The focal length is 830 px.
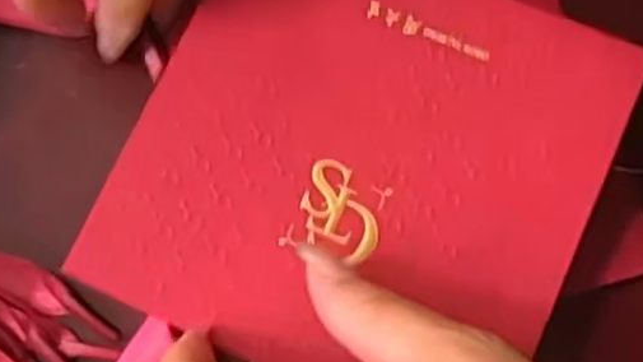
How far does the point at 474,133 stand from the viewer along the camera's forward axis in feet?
0.864

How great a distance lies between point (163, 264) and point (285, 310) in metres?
0.040

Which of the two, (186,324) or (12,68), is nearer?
(186,324)

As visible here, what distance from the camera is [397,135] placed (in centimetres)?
26.5

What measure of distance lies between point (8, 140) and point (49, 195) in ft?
0.077

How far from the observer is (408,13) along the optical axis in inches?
10.69

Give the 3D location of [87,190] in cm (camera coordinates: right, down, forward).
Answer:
(-8.0, 0.3, 28.0)

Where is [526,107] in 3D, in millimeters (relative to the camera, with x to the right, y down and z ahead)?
(64, -23, 264)

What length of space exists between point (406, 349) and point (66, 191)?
5.26 inches

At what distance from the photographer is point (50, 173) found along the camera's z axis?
27.9 centimetres

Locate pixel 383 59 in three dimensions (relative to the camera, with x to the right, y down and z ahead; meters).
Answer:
(0.020, -0.040, 0.271)

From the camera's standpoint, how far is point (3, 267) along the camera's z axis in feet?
0.867

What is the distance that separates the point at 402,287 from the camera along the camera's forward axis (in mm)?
255

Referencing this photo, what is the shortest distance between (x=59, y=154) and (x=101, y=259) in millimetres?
49

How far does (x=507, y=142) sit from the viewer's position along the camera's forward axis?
0.859 feet

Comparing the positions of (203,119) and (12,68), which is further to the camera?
(12,68)

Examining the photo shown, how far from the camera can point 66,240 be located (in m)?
0.277

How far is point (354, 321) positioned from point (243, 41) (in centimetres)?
10.3

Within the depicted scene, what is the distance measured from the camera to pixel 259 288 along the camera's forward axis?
0.834ft

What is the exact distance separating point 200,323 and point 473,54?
120mm
